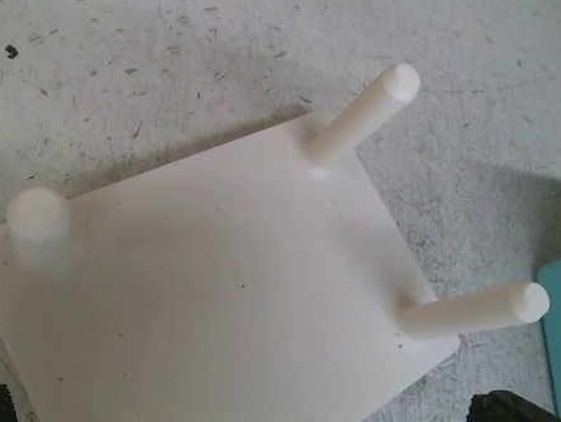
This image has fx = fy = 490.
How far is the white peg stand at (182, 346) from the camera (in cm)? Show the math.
Real size ≈ 15.7 cm
Edges: (30, 398), (418, 267)
Size in pixels = √((418 - 30)² + (398 - 267)²) = 410 px
Depth = focal length × real size / size in pixels = 490 × 15.7 / 410 = 18.8 cm
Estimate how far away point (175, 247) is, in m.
0.177
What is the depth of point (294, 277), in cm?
18.9
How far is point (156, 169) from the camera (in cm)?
18.3
